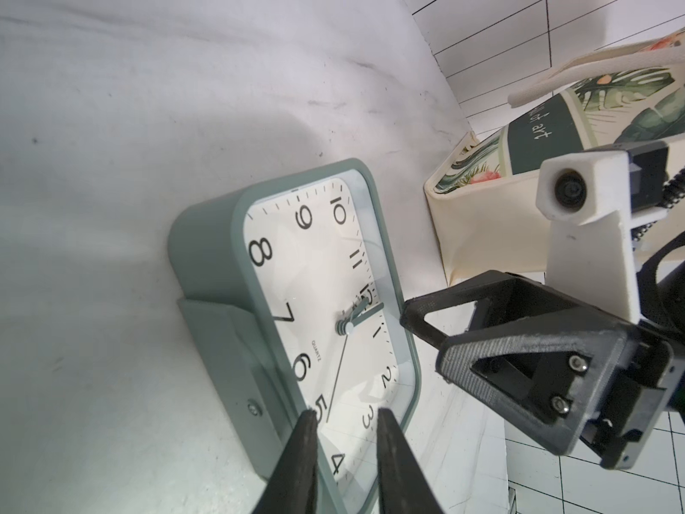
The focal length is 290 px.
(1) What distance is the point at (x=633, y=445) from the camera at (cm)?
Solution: 13.5
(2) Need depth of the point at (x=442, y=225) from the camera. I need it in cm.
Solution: 34.6
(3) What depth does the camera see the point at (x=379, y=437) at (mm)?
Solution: 81
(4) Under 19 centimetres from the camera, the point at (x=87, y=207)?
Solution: yep
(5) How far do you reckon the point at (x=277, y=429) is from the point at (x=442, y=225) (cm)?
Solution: 29.5
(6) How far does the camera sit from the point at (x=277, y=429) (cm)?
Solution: 10.6
